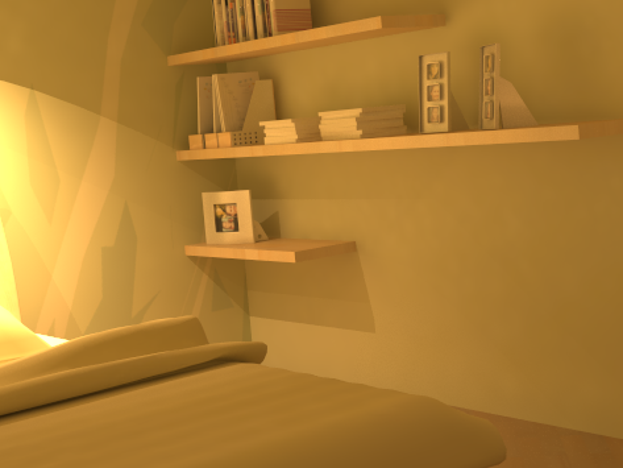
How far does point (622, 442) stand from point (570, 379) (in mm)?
256

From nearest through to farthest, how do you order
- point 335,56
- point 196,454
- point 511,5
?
point 196,454, point 511,5, point 335,56

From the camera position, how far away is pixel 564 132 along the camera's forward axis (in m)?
3.31

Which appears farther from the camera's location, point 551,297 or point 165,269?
point 165,269

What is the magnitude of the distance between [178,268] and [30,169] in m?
0.79

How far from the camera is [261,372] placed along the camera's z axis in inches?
119

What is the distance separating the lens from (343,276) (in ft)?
15.1

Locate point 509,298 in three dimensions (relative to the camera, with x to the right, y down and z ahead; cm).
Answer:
(66, 21, 396)

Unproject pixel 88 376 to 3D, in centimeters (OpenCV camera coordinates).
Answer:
(-55, 35, 290)

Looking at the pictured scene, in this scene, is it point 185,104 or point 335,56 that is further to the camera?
point 185,104

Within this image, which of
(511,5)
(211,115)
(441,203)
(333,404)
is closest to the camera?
(333,404)

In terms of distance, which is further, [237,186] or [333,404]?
[237,186]

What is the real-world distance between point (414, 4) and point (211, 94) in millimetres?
1078

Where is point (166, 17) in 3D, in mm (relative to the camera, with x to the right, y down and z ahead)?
(-609, -908, 4839)

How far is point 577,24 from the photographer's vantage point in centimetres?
358

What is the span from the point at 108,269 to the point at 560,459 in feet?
6.57

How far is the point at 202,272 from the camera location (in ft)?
16.4

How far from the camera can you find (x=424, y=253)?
4242 millimetres

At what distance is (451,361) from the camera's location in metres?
4.21

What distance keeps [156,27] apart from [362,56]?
979 millimetres

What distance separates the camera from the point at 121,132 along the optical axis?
15.5 feet

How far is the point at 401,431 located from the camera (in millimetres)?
2505

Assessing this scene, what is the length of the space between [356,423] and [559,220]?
1.51 meters
